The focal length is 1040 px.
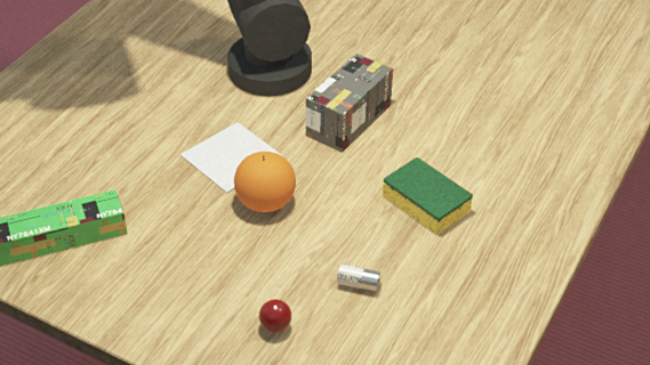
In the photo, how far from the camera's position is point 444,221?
1.357m

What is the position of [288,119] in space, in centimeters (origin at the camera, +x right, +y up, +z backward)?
(-5.4, 9.3, -153.3)

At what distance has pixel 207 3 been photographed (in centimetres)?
175.2

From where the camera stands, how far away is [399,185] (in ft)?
4.545

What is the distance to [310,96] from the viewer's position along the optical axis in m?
1.460

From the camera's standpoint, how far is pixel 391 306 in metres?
1.275

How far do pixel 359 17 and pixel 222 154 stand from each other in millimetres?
396

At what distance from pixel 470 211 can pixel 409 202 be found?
0.084 metres

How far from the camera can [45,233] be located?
1306mm

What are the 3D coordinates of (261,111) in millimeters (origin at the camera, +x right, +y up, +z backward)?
(-95, 106, -1547)

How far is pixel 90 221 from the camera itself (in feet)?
4.336

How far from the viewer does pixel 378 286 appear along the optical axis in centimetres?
129.5

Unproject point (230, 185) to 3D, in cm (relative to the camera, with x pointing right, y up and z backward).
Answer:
(-13.0, -0.4, -142.6)

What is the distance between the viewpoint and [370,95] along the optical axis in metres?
1.481

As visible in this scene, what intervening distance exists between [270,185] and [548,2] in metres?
0.676
